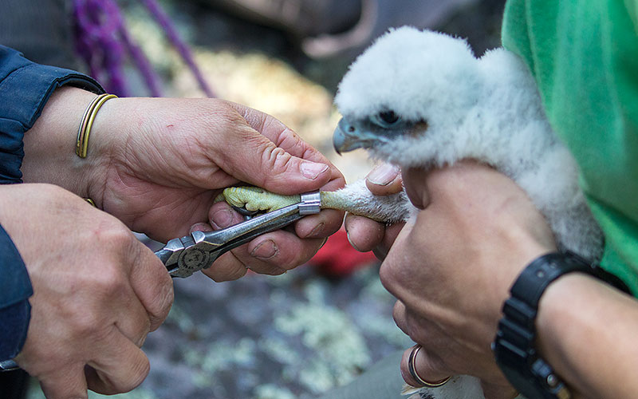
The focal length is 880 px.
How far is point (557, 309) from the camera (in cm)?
36.8
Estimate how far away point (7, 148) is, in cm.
47.0
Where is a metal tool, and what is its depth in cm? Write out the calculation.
Position in the image: (230, 238)
Edge pixels: (164, 263), (320, 199)
Size in pixels = √((320 − 164)² + (263 − 199)²) = 169 px
Real size ≈ 9.1 cm
Depth = focal length × real size ÷ size in pixels = 880 × 9.1 ÷ 169 = 47.4 cm
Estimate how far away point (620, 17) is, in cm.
36.5
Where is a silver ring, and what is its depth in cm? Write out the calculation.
Position in the image: (416, 374)
Edge pixels: (409, 356), (435, 387)
Size in pixels = √((435 − 409)² + (387 − 356)²) = 40 px
Real size ≈ 2.1 cm
Depth = focal length × real size ÷ size in pixels = 880 × 2.1 ÷ 40 = 46.2 cm
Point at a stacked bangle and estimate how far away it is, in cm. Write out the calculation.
Position in the image: (88, 127)
Edge pixels: (84, 199), (97, 96)
Size in pixels = √((97 − 84)² + (199 − 96)²) = 104 px
Real size ≈ 6.0 cm
Depth = focal length × real size ÷ size in pixels = 880 × 6.0 ÷ 104 = 50.8 cm
